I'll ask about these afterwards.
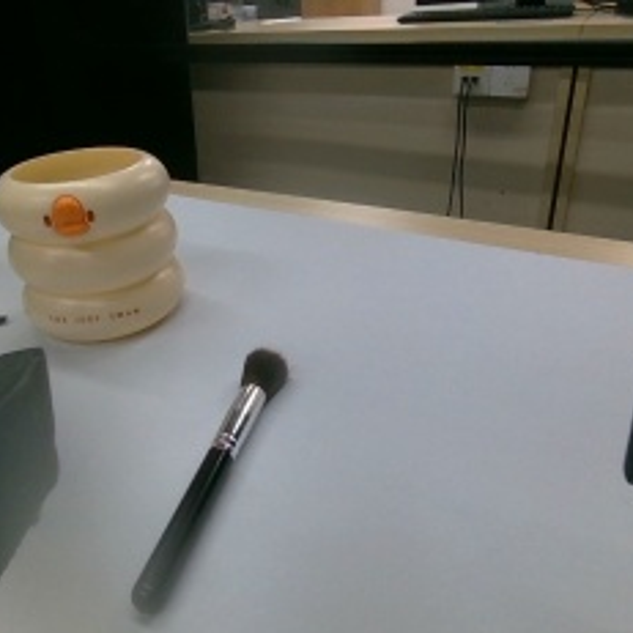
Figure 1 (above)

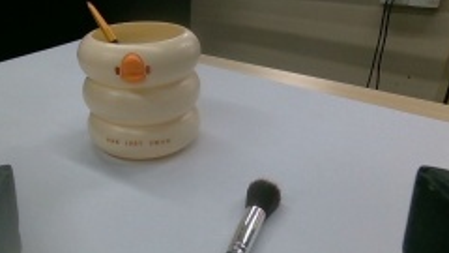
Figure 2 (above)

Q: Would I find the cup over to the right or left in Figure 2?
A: left
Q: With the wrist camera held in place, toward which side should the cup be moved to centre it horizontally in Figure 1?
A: right
